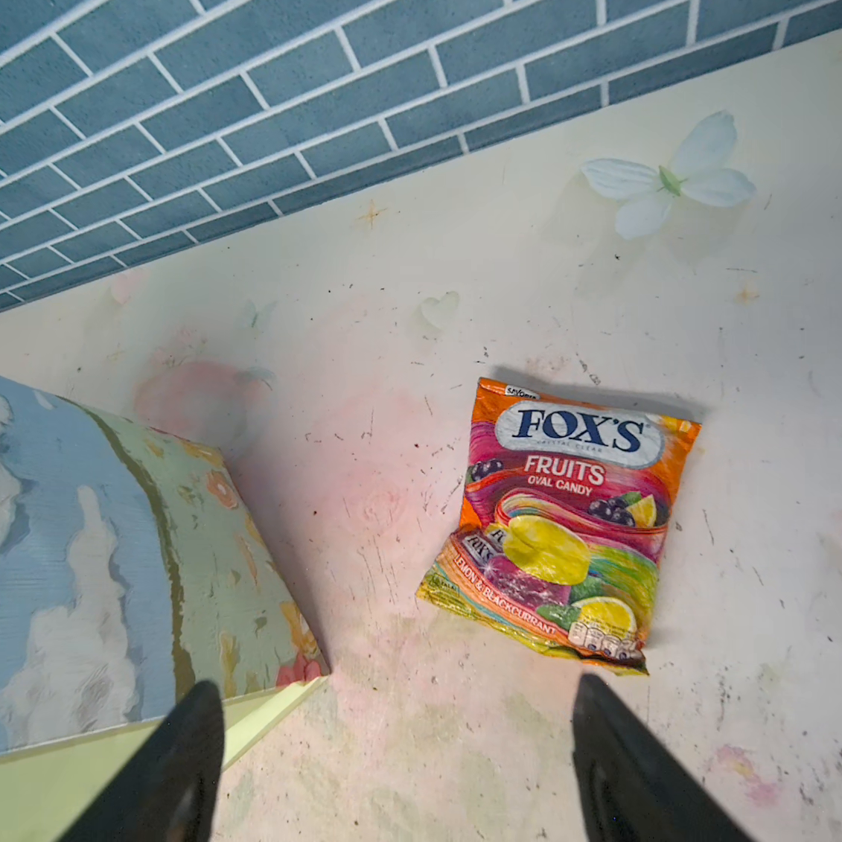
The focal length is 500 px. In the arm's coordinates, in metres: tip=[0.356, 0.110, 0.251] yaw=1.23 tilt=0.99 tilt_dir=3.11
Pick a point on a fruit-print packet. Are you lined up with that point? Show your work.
Fruit-print packet: pixel (547, 564)
Spot straight below the gripper: (554, 686)
Gap right in the image ≈ 0.011 m
Gap up in the image ≈ 0.056 m
Image right, in the arm's axes = (cos(yaw), sin(yaw)) = (cos(1.23), sin(1.23)) = (0.334, 0.942)
Image up, in the arm's axes = (-sin(yaw), cos(yaw)) = (-0.942, 0.334)
Move = gap right * image right + gap up * image up = 0.011 * (0.334, 0.942) + 0.056 * (-0.942, 0.334) = (-0.049, 0.029) m
New position = tip + move = (0.356, 0.110) + (-0.049, 0.029) = (0.307, 0.139) m
Distance to move = sqrt((-0.049)^2 + 0.029^2) = 0.057 m
Lined up (within 0.02 m)? 0.057 >= 0.02, so no
